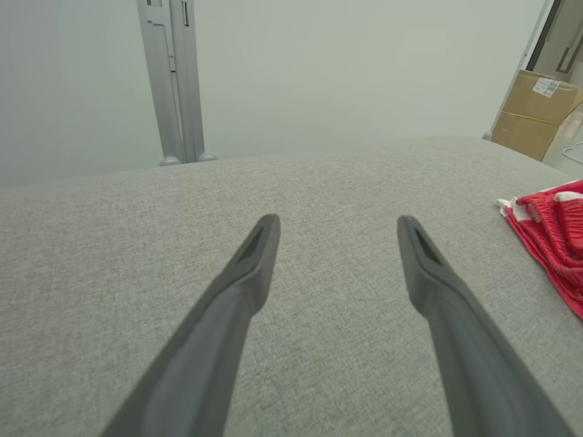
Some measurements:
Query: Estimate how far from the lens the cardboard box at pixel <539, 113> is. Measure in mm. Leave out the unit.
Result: 1070
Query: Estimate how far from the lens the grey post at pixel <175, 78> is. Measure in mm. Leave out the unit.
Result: 525
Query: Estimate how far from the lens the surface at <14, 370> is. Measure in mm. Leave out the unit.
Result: 139
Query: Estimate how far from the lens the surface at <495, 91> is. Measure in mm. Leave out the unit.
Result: 867
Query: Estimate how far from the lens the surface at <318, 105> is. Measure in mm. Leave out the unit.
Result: 655
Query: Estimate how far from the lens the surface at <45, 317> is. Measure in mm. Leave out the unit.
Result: 161
